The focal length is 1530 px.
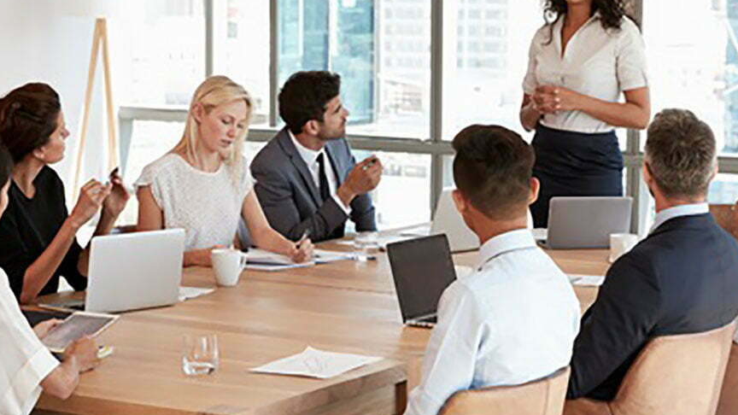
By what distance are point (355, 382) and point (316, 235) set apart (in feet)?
7.55

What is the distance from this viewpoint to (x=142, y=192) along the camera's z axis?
4.98m

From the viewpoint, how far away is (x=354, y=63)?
9.50m

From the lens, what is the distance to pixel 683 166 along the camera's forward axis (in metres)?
3.73

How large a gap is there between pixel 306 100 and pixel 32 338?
2760 millimetres

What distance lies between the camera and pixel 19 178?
15.0ft

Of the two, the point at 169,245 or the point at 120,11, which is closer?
the point at 169,245

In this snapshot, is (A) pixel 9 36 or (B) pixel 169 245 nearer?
(B) pixel 169 245

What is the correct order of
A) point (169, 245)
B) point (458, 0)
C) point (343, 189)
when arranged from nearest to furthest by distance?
point (169, 245), point (343, 189), point (458, 0)

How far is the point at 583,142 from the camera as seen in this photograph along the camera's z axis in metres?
5.98

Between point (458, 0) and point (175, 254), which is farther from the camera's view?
point (458, 0)

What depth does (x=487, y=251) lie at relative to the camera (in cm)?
312

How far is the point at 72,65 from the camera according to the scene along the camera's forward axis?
9785 mm

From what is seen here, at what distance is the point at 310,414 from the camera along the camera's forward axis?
3.22 metres

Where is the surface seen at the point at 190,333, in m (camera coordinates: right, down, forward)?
(-0.44, 0.31, 3.80)

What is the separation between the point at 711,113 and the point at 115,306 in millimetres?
4913

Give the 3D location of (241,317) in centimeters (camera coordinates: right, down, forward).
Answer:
(-33, 29, 401)

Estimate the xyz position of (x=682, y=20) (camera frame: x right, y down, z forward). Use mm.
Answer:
(1687, -1008, 8262)

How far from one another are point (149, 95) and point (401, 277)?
6689 mm

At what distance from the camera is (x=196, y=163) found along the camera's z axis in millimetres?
5115

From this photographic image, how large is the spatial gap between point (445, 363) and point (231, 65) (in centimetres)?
722

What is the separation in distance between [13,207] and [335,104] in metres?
1.59

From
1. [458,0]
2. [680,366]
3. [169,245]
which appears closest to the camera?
[680,366]
